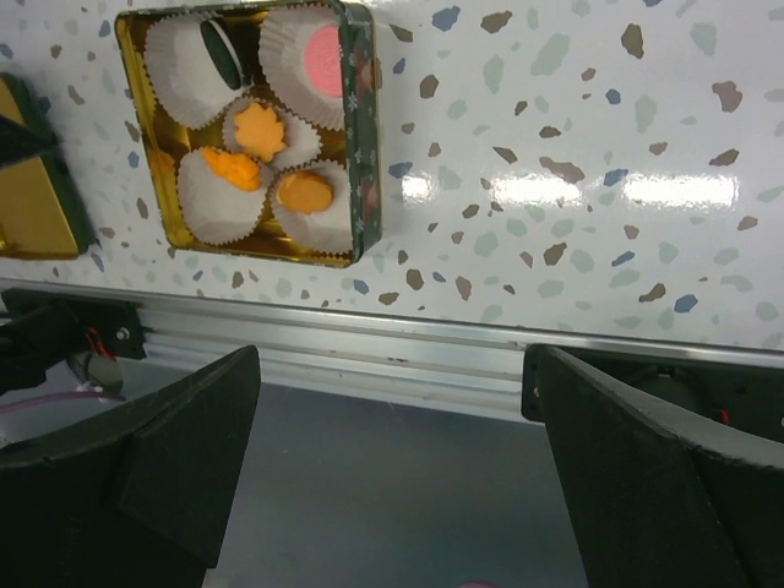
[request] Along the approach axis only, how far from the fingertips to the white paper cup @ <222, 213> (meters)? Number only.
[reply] 0.242
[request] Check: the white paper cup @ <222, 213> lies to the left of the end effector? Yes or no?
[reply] yes
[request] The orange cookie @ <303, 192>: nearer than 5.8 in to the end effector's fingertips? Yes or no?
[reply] no
